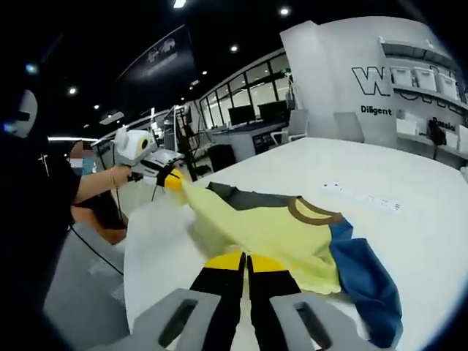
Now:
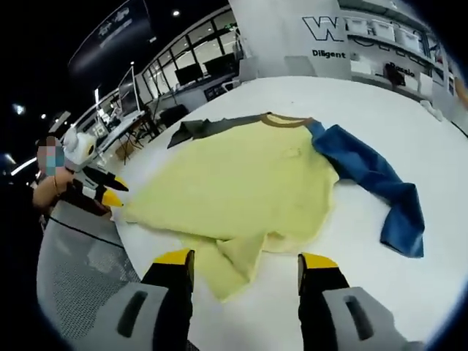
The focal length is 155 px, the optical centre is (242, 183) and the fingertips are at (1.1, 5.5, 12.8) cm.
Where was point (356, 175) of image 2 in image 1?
[356, 296]
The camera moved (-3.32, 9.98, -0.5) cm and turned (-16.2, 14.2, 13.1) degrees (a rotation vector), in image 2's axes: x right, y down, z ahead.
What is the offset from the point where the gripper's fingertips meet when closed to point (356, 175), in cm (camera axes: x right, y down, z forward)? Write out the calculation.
Same point in image 1: (356, 296)
Lens distortion: too large to triangulate
Depth by eye ≈ 17.4 cm
Right of the camera ≈ 15.9 cm
Down from the camera ≈ -1.2 cm
From the fingertips = (right, down, depth) - fingertips = (15.9, -1.2, 17.4) - (1.1, 5.5, 12.8) = (14.8, -6.7, 4.6) cm
If I closed now, would that point be between the fingertips? no
